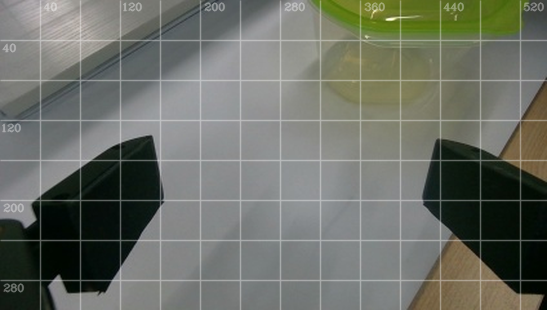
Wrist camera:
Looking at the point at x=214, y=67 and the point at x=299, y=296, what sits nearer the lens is the point at x=299, y=296.
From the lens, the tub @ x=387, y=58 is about 0.198 m away.
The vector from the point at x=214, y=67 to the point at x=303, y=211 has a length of 0.124 m.
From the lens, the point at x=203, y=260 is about 0.130 m away.
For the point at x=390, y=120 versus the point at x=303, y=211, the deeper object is the point at x=390, y=120.
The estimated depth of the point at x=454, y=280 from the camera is 0.129 m.
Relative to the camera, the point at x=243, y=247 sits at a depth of 0.132 m.
